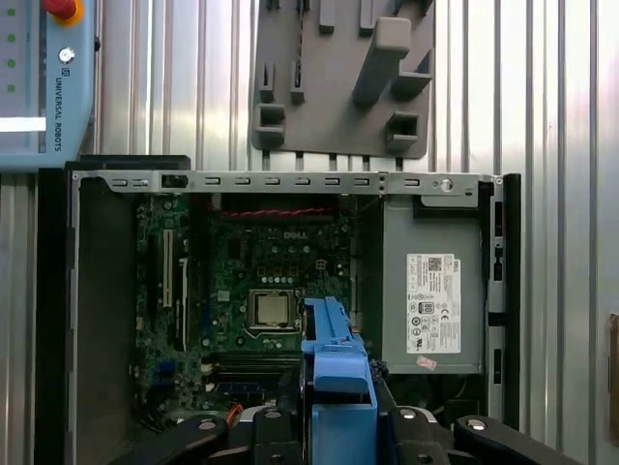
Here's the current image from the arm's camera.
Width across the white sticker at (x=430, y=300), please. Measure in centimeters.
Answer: Roughly 4 centimeters.
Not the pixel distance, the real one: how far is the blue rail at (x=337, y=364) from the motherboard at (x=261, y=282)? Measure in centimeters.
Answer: About 31 centimeters apart.
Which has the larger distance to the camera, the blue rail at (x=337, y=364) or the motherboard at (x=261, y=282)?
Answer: My answer is the motherboard.
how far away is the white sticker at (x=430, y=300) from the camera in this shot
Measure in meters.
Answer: Estimated at 0.30 meters.
